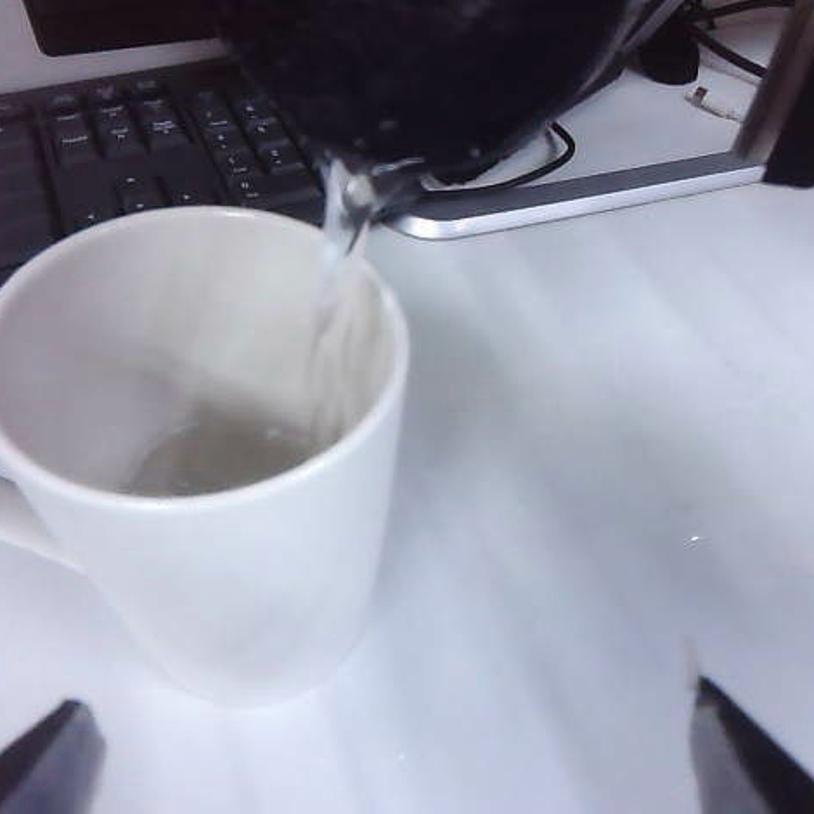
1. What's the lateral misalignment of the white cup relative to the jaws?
6.8 centimeters left
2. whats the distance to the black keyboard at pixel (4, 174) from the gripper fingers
about 31.8 centimeters
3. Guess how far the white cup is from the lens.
about 19.5 centimeters
